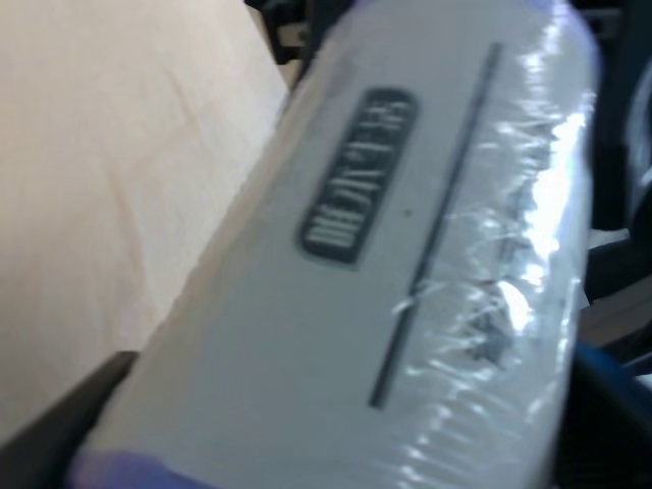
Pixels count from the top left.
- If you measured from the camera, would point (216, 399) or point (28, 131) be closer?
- Point (216, 399)
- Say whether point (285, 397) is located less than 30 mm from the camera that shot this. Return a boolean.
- False
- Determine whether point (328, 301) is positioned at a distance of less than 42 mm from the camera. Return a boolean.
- False
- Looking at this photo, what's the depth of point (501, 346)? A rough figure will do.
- 81 mm
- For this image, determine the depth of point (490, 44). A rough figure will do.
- 101 mm
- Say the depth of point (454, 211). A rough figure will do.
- 87 mm
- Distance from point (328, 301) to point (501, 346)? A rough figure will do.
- 24 mm
